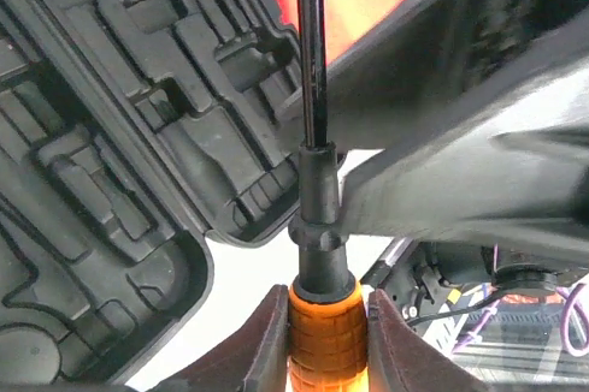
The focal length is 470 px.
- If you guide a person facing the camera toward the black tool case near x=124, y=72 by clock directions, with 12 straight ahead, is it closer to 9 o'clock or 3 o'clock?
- 3 o'clock
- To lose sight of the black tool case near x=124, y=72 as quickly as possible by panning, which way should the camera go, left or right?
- right
